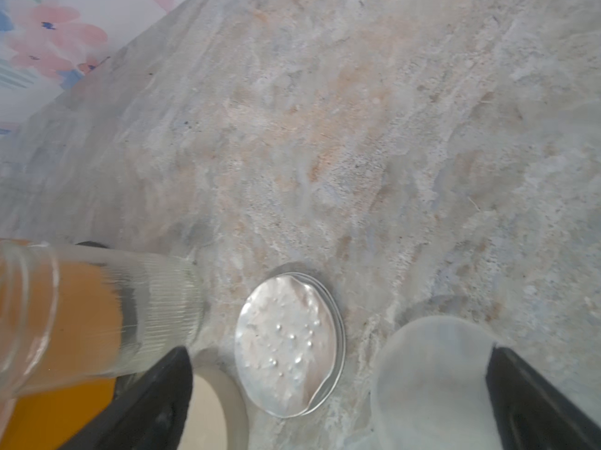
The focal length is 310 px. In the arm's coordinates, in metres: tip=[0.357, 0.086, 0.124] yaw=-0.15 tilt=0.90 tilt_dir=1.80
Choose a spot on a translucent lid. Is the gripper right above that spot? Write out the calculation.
Translucent lid: pixel (431, 371)
Where the gripper would land: (423, 340)
Gap right in the image ≈ 0.003 m
Gap up in the image ≈ -0.016 m
Image right, in the arm's axes = (cos(yaw), sin(yaw)) = (cos(-0.15), sin(-0.15)) = (0.989, -0.149)
Image up, in the arm's axes = (-sin(yaw), cos(yaw)) = (0.149, 0.989)
Move = gap right · image right + gap up · image up = 0.003 · (0.989, -0.149) + (-0.016) · (0.149, 0.989) = (0.001, -0.016) m
Target = tip + move = (0.357, 0.086) + (0.001, -0.016) = (0.358, 0.070) m
Distance to move = √(0.001² + (-0.016)²) = 0.016 m
Lined up (within 0.02 m)? 0.016 < 0.02, so yes
